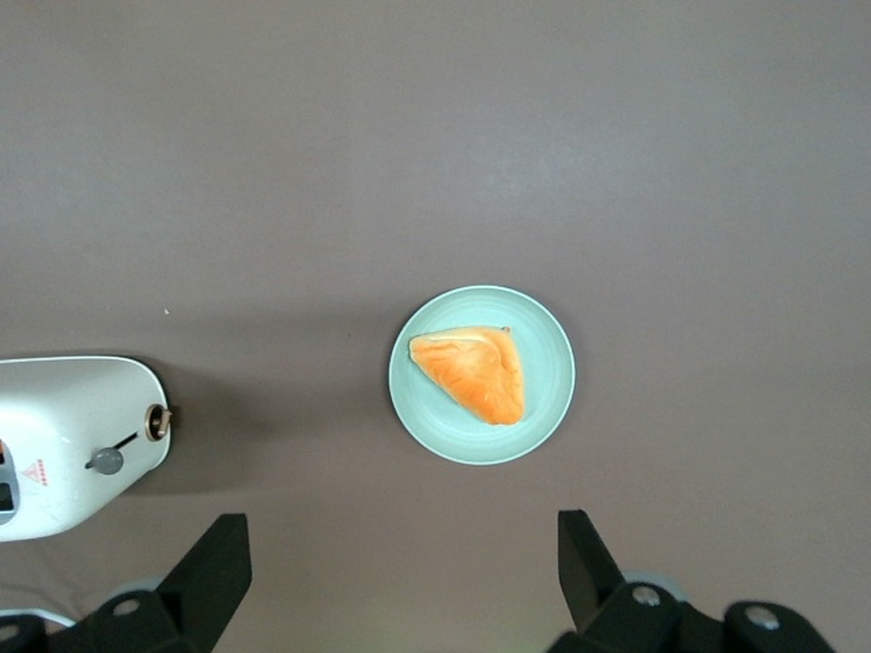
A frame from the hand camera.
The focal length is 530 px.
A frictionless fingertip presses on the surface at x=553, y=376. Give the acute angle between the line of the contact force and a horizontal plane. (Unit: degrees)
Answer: 78
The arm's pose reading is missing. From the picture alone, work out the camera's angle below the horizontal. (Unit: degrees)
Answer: 80
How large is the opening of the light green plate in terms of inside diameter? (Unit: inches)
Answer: 7.2
